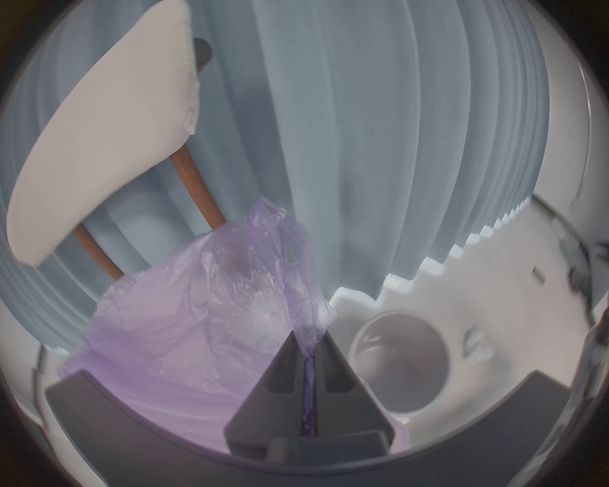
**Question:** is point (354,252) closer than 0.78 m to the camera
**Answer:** yes

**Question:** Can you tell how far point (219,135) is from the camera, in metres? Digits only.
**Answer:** 0.216

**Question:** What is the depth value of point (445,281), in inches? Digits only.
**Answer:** 23.2

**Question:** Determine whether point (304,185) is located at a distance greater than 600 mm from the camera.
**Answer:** no

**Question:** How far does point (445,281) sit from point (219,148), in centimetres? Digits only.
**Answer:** 91.0

